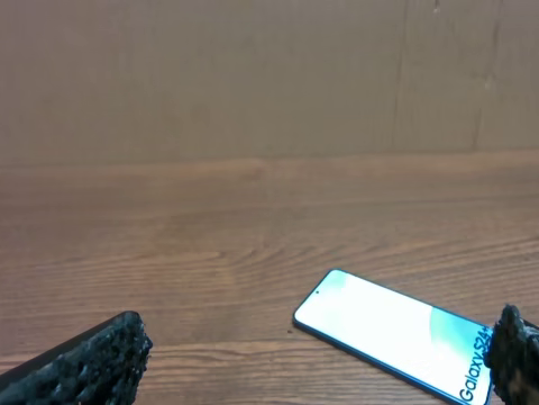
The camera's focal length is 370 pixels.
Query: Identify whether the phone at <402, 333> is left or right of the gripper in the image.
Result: right
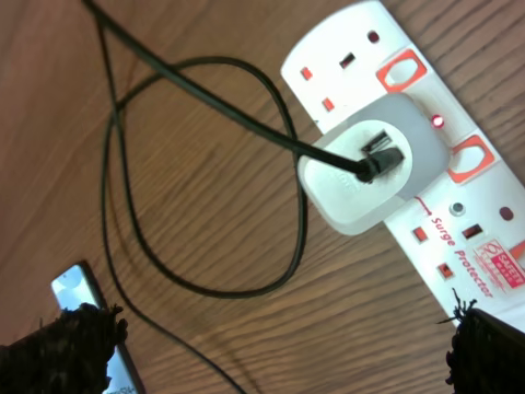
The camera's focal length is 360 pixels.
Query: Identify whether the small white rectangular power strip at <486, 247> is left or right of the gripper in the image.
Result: right
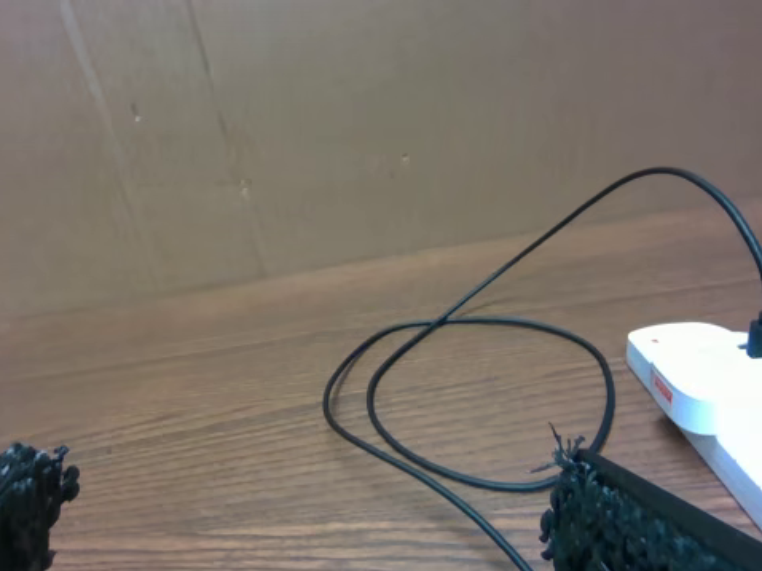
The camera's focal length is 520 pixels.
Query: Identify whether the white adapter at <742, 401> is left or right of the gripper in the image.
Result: right
